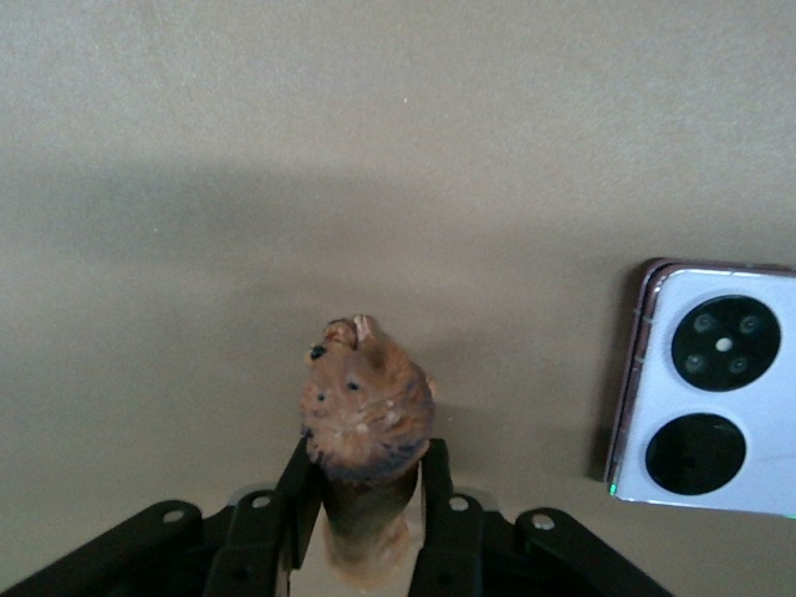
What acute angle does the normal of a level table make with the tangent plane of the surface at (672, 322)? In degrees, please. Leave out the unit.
87
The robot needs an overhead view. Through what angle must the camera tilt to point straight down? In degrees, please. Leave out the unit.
17
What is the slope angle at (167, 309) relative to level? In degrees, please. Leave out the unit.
0
